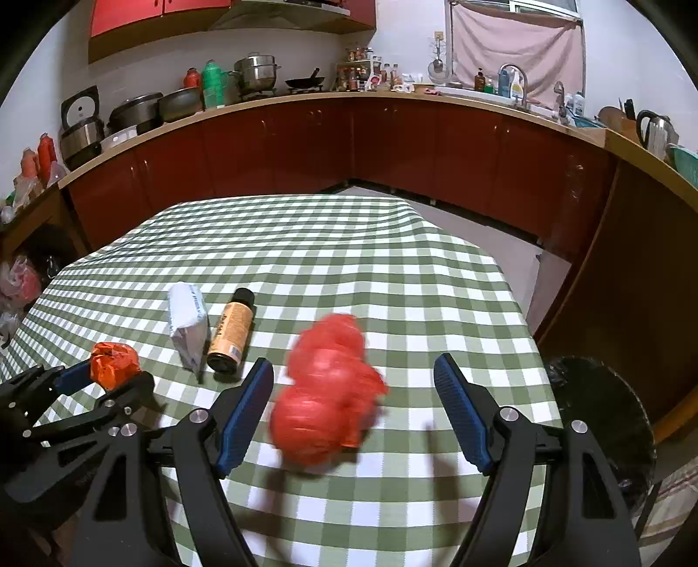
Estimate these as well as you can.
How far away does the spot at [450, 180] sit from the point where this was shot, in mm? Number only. 1493
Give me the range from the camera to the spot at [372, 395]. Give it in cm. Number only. 13
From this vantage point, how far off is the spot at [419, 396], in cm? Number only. 15
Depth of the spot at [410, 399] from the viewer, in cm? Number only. 15
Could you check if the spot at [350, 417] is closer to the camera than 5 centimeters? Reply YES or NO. NO
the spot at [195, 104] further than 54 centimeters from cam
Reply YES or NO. YES
